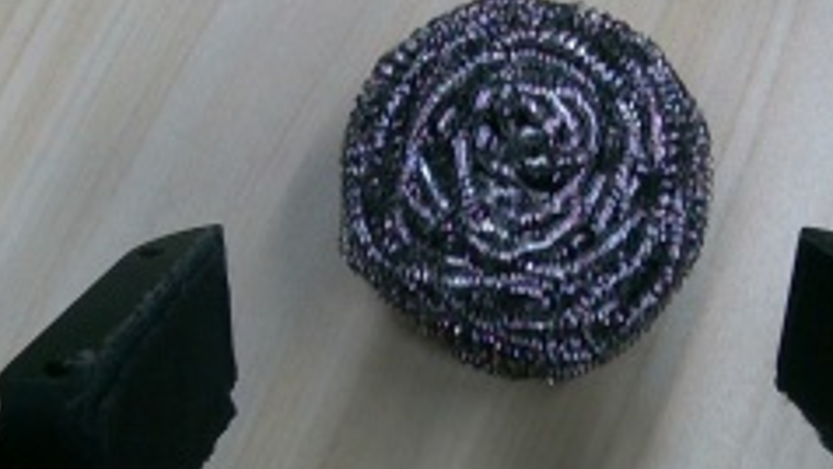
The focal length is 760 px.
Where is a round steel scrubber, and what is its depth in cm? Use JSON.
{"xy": [530, 166], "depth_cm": 10.8}
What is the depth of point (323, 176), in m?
0.148
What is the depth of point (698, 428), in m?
0.140
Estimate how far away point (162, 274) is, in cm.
8.3
